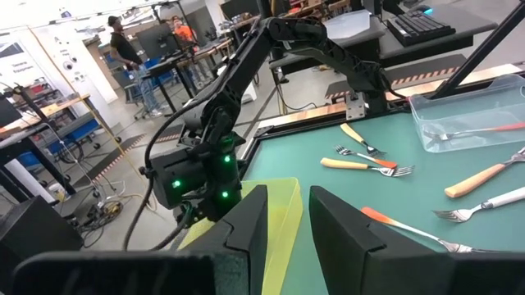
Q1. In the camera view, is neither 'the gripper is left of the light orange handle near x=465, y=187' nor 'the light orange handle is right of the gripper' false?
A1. yes

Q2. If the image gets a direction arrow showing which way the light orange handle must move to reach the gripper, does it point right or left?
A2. left

